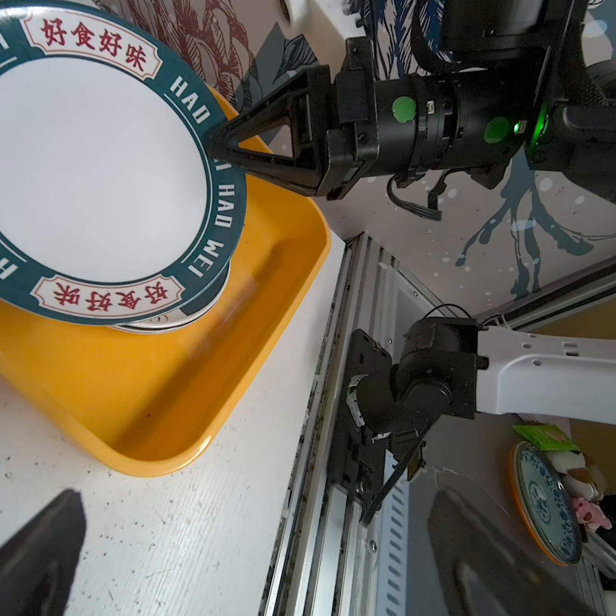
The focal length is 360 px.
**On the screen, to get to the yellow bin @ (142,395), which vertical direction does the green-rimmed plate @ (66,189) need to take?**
down

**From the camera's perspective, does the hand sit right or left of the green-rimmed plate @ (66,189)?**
right

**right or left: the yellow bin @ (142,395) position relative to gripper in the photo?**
left

